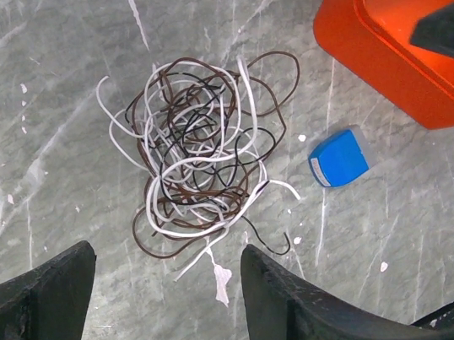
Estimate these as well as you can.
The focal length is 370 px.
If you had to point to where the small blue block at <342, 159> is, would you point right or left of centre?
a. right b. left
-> a
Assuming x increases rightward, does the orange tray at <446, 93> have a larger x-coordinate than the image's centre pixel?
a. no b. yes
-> b
